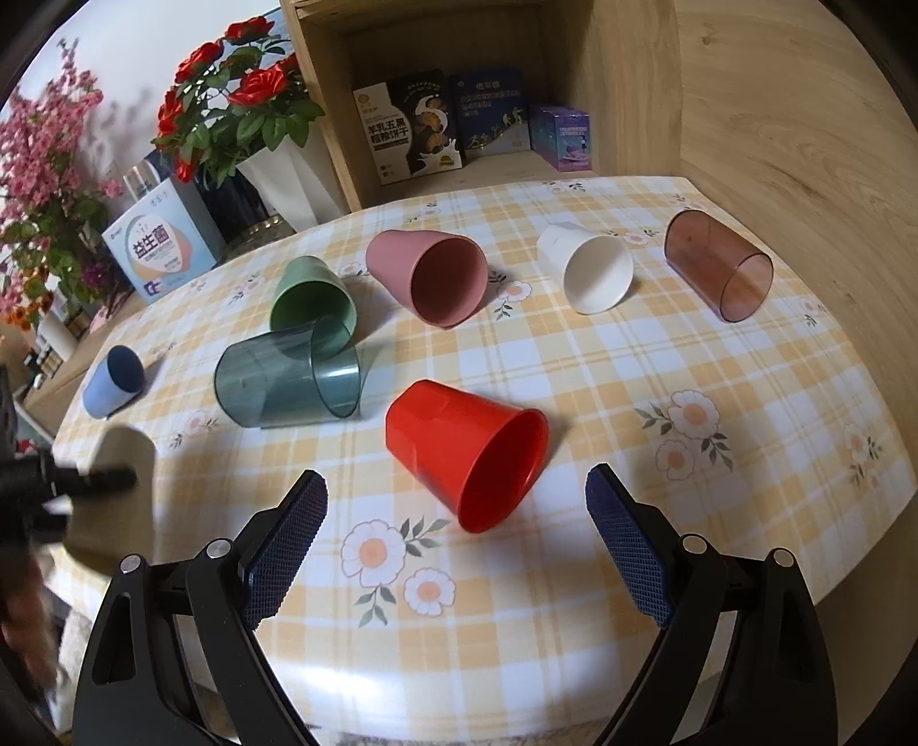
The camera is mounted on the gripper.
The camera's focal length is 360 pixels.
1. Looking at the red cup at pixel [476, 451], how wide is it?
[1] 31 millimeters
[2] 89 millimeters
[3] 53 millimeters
[3] 53 millimeters
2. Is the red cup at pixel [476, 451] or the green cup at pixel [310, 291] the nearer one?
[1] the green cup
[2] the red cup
[2] the red cup
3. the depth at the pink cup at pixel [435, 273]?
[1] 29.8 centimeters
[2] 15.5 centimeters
[1] 29.8 centimeters
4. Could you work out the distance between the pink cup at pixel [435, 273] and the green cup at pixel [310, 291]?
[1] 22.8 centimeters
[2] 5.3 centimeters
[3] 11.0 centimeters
[3] 11.0 centimeters
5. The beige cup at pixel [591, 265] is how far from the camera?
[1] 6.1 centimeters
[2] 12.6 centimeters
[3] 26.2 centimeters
[3] 26.2 centimeters
